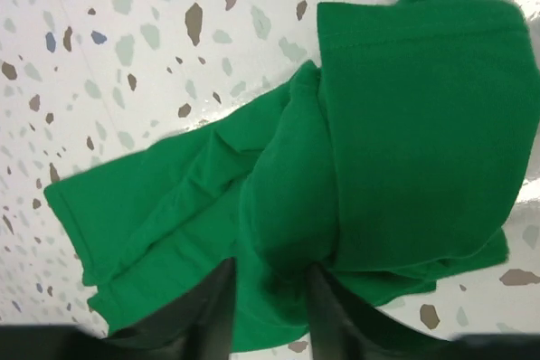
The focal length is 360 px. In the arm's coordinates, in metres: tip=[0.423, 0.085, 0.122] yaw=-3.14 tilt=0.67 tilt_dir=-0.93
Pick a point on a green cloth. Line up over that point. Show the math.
Green cloth: at (375, 167)
Where the gripper would land: (269, 265)
Error right in the picture ≈ 0.035 m
Error up in the picture ≈ 0.040 m
Picture right, in the arm's axes = (cos(yaw), sin(yaw)) = (cos(-3.14), sin(-3.14)) = (-1.000, -0.002)
Picture up, in the arm's axes = (-sin(yaw), cos(yaw)) = (0.002, -1.000)
Move = error right · picture right + error up · picture up = 0.035 · (-1.000, -0.002) + 0.040 · (0.002, -1.000) = (-0.035, -0.040) m
Target = tip + move = (0.423, 0.085) + (-0.035, -0.040) = (0.388, 0.045) m
Distance to move = √((-0.035)² + (-0.040)²) = 0.053 m
Lined up before moving (within 0.02 m)? 0.053 ≥ 0.02, so no
